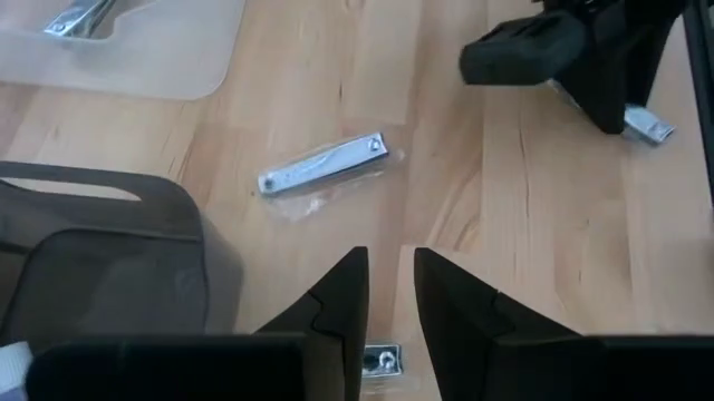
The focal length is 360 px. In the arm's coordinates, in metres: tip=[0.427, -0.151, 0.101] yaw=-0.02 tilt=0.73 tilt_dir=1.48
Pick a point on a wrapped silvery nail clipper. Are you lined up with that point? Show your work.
Wrapped silvery nail clipper: at (324, 165)
Where the gripper would land if lowered vertically: (368, 305)
Offset right in the picture ≈ -0.028 m
Offset up in the picture ≈ 0.080 m
Picture right, in the arm's axes = (cos(yaw), sin(yaw)) = (cos(-0.02), sin(-0.02)) = (1.000, -0.020)
Picture up, in the arm's axes = (-sin(yaw), cos(yaw)) = (0.020, 1.000)
Move = offset right × picture right + offset up × picture up = -0.028 × (1.000, -0.020) + 0.080 × (0.020, 1.000) = (-0.026, 0.081) m
Target = tip + move = (0.427, -0.151) + (-0.026, 0.081) = (0.401, -0.070) m
Length of the move = √((-0.026)² + 0.081²) = 0.085 m
Lined up (within 0.02 m)? 0.085 ≥ 0.02, so no
